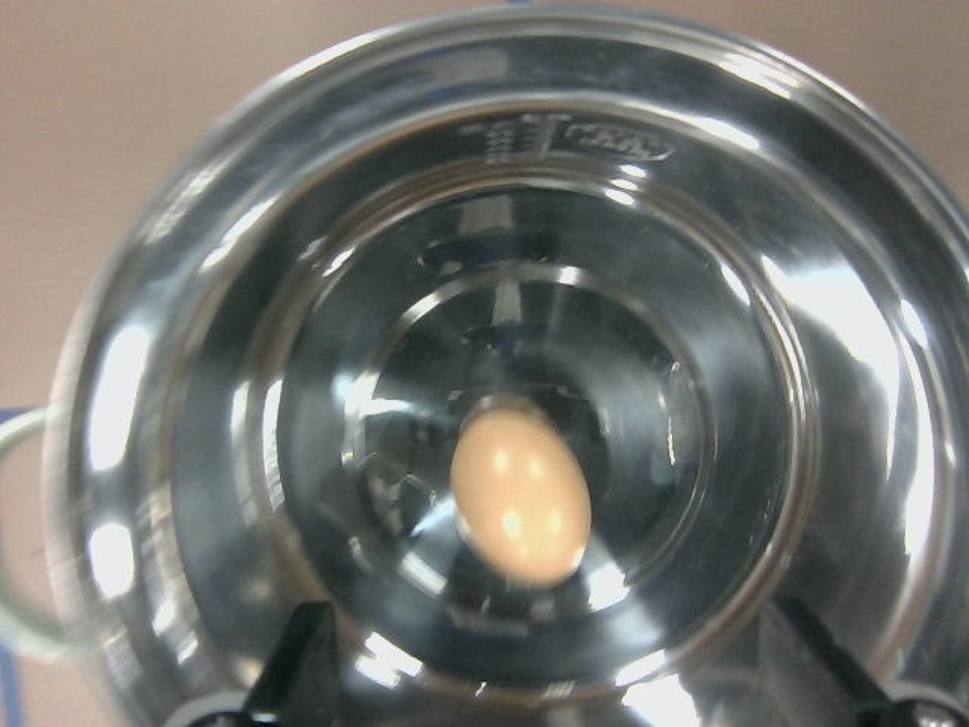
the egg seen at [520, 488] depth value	9.1 inches
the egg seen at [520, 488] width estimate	1.8 inches
